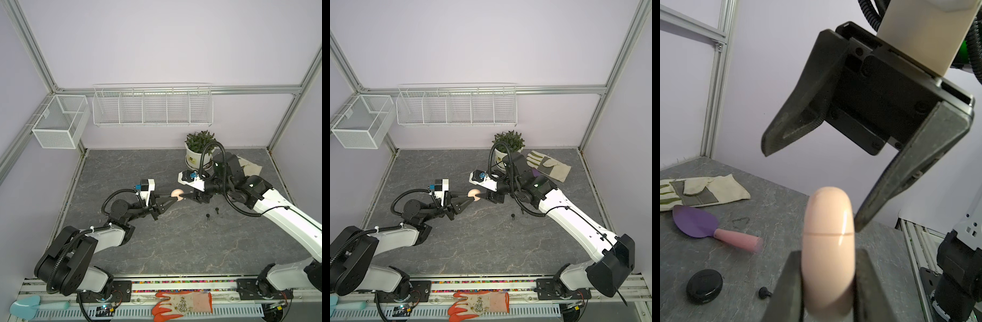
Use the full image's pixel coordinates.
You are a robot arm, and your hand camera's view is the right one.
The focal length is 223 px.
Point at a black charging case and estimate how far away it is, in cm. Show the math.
Pixel: (704, 285)
Endpoints: (692, 275), (715, 297)
Size in pixels = sqrt((715 - 692)^2 + (297 - 275)^2) = 32 px
Actual size ≈ 4.7 cm
Distance from the camera = focal length * actual size / size in pixels = 223 * 4.7 / 32 = 32.8 cm
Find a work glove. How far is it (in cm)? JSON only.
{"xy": [687, 192], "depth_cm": 54.1}
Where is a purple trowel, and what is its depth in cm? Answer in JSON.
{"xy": [694, 222], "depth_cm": 45.9}
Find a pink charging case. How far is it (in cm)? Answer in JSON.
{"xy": [828, 248], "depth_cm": 7.7}
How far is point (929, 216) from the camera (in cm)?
73.8
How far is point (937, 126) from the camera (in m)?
0.114
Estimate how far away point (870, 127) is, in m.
0.166
